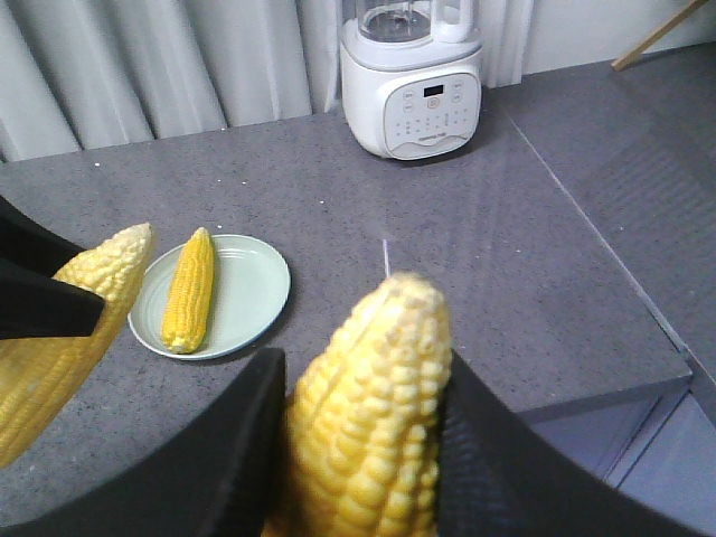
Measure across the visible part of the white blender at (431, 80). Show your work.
Actual size ≈ 21.3 cm
Edges: (341, 80), (481, 80)
Apparent size = 481 − 341 = 140 px
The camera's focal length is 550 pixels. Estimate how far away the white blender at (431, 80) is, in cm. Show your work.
Depth = focal length × actual size ÷ apparent size = 550 × 21.3 ÷ 140 = 83.7 cm
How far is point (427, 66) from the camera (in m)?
0.775
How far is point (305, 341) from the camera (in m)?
0.644
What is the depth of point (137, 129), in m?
0.944
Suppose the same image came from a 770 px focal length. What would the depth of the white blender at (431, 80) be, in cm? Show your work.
Depth = focal length × actual size ÷ apparent size = 770 × 21.3 ÷ 140 = 117.2 cm
